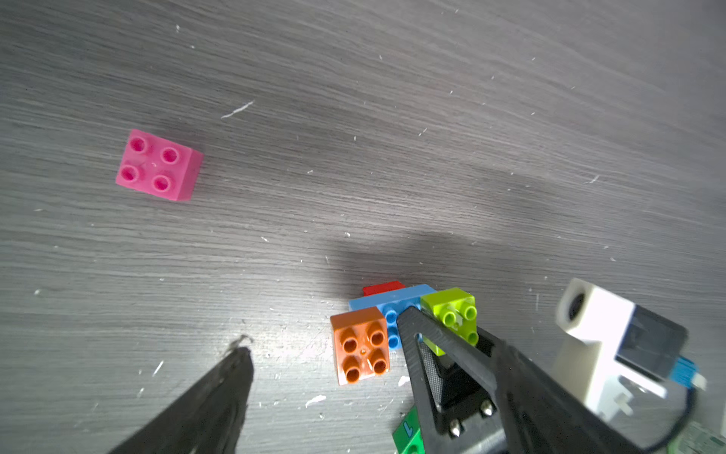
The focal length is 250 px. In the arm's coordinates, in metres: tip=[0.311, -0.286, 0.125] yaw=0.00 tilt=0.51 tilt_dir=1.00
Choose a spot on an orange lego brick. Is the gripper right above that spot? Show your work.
Orange lego brick: pixel (359, 327)
Going straight down, the gripper lands at: (329, 281)
Error right in the image ≈ 0.010 m
Error up in the image ≈ -0.013 m
Image right, in the arm's axes = (cos(yaw), sin(yaw)) = (cos(0.00), sin(0.00)) = (1.000, 0.000)
Image up, in the arm's axes = (-sin(yaw), cos(yaw)) = (0.000, 1.000)
Move = error right × image right + error up × image up = 0.010 × (1.000, 0.000) + (-0.013) × (0.000, 1.000) = (0.010, -0.013) m
Goal = tip + move = (0.311, -0.286) + (0.010, -0.013) = (0.321, -0.299) m
Distance to move = √(0.010² + (-0.013)²) = 0.016 m
Lined up (within 0.02 m)? 0.016 < 0.02, so yes
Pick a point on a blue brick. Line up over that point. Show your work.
Blue brick: pixel (394, 301)
Going straight down, the gripper lands at: (329, 281)
Error right in the image ≈ 0.039 m
Error up in the image ≈ -0.006 m
Image right, in the arm's axes = (cos(yaw), sin(yaw)) = (cos(0.00), sin(0.00)) = (1.000, 0.000)
Image up, in the arm's axes = (-sin(yaw), cos(yaw)) = (0.000, 1.000)
Move = error right × image right + error up × image up = 0.039 × (1.000, 0.000) + (-0.006) × (0.000, 1.000) = (0.039, -0.006) m
Goal = tip + move = (0.311, -0.286) + (0.039, -0.006) = (0.350, -0.292) m
Distance to move = √(0.039² + (-0.006)²) = 0.039 m
Lined up before the move (within 0.02 m)? 0.039 ≥ 0.02, so no
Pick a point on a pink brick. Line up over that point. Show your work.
Pink brick: pixel (160, 164)
Going straight down, the gripper lands at: (329, 281)
Error right in the image ≈ -0.103 m
Error up in the image ≈ 0.080 m
Image right, in the arm's axes = (cos(yaw), sin(yaw)) = (cos(0.00), sin(0.00)) = (1.000, 0.000)
Image up, in the arm's axes = (-sin(yaw), cos(yaw)) = (0.000, 1.000)
Move = error right × image right + error up × image up = -0.103 × (1.000, 0.000) + 0.080 × (0.000, 1.000) = (-0.103, 0.080) m
Goal = tip + move = (0.311, -0.286) + (-0.103, 0.080) = (0.208, -0.206) m
Distance to move = √((-0.103)² + 0.080²) = 0.130 m
Lined up before the move (within 0.02 m)? 0.130 ≥ 0.02, so no
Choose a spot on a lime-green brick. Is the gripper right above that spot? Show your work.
Lime-green brick: pixel (450, 305)
Going straight down, the gripper lands at: (329, 281)
Error right in the image ≈ 0.070 m
Error up in the image ≈ -0.005 m
Image right, in the arm's axes = (cos(yaw), sin(yaw)) = (cos(0.00), sin(0.00)) = (1.000, 0.000)
Image up, in the arm's axes = (-sin(yaw), cos(yaw)) = (0.000, 1.000)
Move = error right × image right + error up × image up = 0.070 × (1.000, 0.000) + (-0.005) × (0.000, 1.000) = (0.070, -0.005) m
Goal = tip + move = (0.311, -0.286) + (0.070, -0.005) = (0.381, -0.291) m
Distance to move = √(0.070² + (-0.005)²) = 0.070 m
Lined up (within 0.02 m)? 0.070 ≥ 0.02, so no
